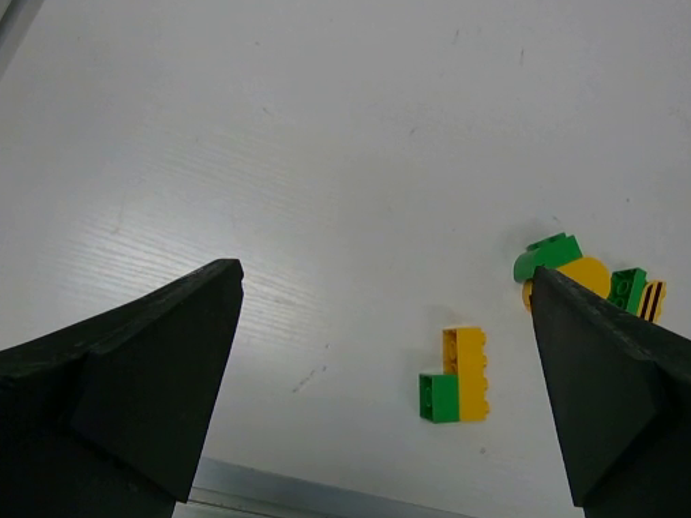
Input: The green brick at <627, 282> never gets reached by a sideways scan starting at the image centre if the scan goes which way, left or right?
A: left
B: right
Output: A
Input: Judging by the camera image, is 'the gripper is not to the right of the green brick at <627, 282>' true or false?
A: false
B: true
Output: B
